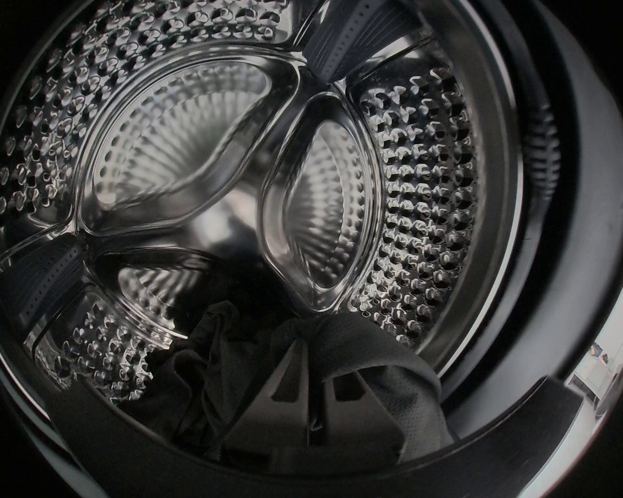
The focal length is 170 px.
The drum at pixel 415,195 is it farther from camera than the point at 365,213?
no
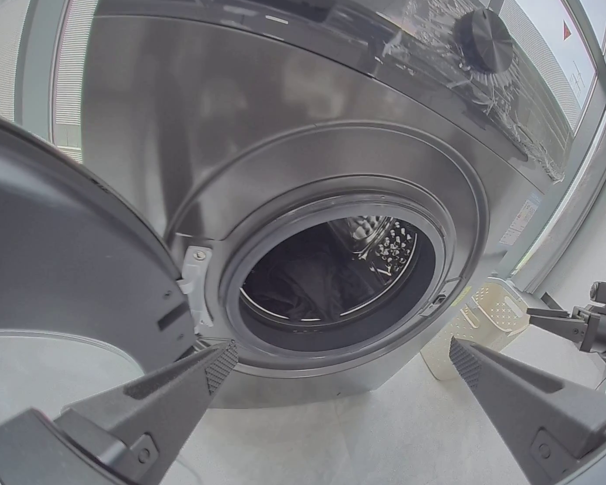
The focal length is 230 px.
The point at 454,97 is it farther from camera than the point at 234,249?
no
